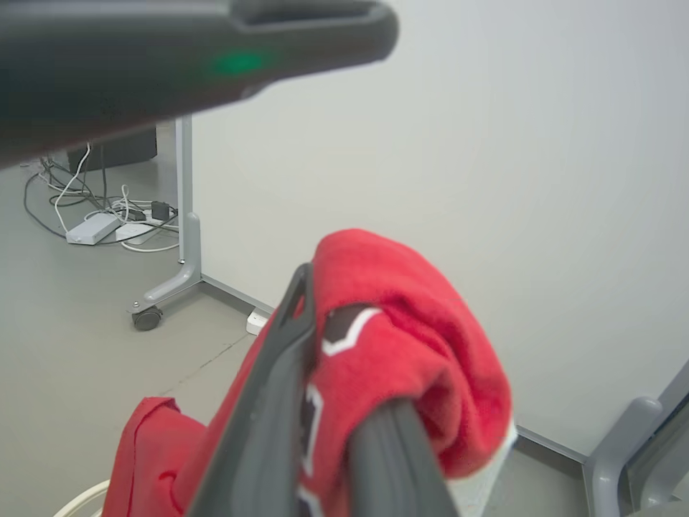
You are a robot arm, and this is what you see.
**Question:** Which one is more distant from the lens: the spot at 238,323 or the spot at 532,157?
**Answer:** Of the spot at 238,323 and the spot at 532,157, the more remote from the camera is the spot at 238,323.

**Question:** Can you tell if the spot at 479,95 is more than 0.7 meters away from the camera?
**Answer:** No.

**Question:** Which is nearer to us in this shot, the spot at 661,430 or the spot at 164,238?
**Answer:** Looking at the spot at 661,430 and the spot at 164,238, what sits nearer the lens is the spot at 661,430.

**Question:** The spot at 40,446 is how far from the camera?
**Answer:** The estimated depth of the spot at 40,446 from the camera is 0.534 meters.

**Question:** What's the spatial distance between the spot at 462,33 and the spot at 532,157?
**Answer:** The distance of the spot at 462,33 from the spot at 532,157 is about 0.199 meters.

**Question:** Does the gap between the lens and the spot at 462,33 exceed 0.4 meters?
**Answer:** Yes.

